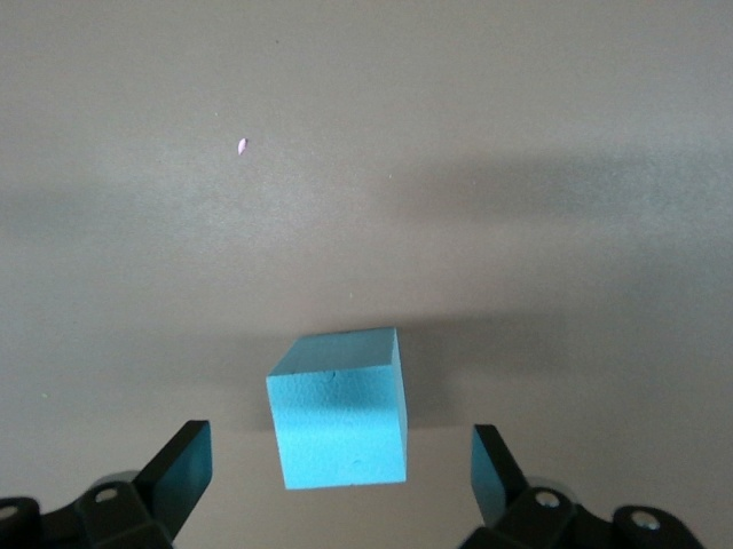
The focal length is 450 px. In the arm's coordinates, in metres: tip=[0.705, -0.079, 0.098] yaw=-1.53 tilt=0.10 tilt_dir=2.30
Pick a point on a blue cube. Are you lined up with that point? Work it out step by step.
Blue cube: pixel (340, 408)
Going straight down, the gripper lands at: (354, 399)
Error right in the image ~ -0.006 m
Error up in the image ~ -0.005 m
Image right, in the arm's axes = (cos(yaw), sin(yaw)) = (cos(-1.53), sin(-1.53)) = (0.041, -0.999)
Image up, in the arm's axes = (-sin(yaw), cos(yaw)) = (0.999, 0.041)
Move = error right * image right + error up * image up = -0.006 * (0.041, -0.999) + (-0.005) * (0.999, 0.041) = (-0.005, 0.006) m
Goal = tip + move = (0.705, -0.079) + (-0.005, 0.006) = (0.700, -0.073) m
Length of the move = sqrt((-0.005)**2 + 0.006**2) = 0.008 m
Lined up (within 0.02 m)? 0.008 < 0.02, so yes
